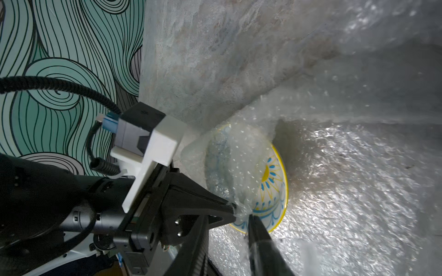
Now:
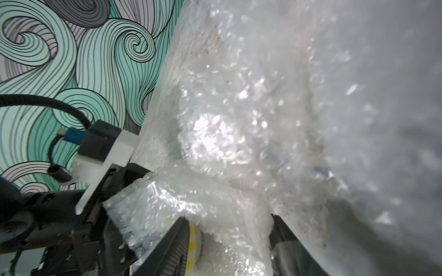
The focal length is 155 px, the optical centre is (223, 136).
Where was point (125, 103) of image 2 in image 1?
[111, 69]
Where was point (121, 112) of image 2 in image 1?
[110, 82]
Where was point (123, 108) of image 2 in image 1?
[110, 76]
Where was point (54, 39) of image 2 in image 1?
out of view
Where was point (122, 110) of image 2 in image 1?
[110, 80]
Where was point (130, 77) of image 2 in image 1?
[109, 35]
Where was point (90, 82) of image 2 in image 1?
[62, 48]
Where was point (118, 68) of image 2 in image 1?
[91, 25]
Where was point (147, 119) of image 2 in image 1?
[144, 82]
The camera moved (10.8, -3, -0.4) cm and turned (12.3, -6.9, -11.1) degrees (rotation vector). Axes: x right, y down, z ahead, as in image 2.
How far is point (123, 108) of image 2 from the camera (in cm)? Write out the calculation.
In image 1: (110, 76)
Lens distortion: small
Corrected for the turn = (110, 76) rotated by (-12.3, 6.9, 11.1) degrees = (151, 99)
Shift in x = 151 − 123 = 28 px
Pixels from centre = 151 − 223 = -72 px
Depth = (focal length × move right − pixels from centre × move ahead) / shift = (155 × 10.8 − (-72) × (-0.4)) / 28 = (1674 − 28.8) / 28 = 1645.2 / 28 = 58.8 cm
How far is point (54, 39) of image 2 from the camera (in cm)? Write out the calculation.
In image 1: out of view, so can't triangulate
Estimated depth ≈ 45.8 cm
